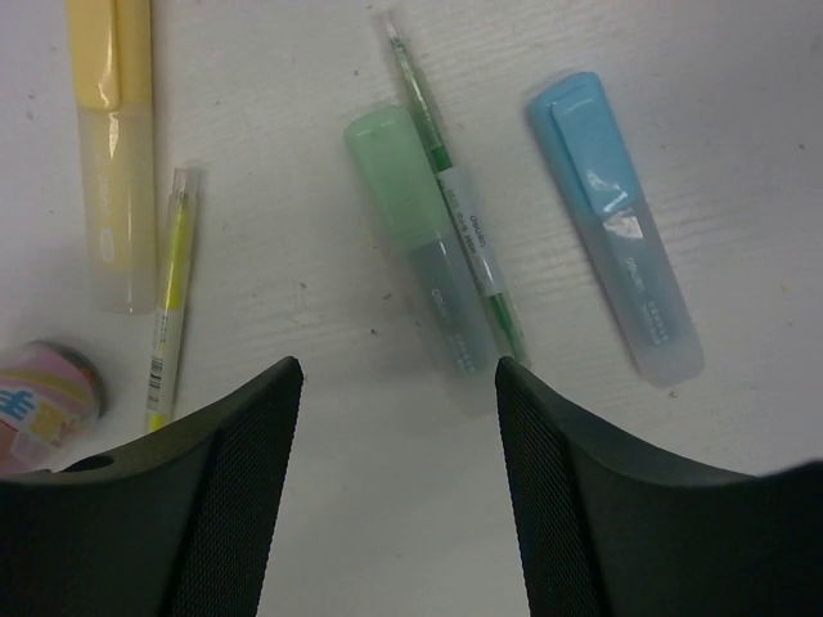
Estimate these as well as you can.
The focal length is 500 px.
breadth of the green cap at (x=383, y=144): 2.2 centimetres.
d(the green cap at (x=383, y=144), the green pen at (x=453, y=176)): 2.6 centimetres.
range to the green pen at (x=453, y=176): 17.5 centimetres.
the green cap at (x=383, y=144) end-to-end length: 4.9 centimetres.
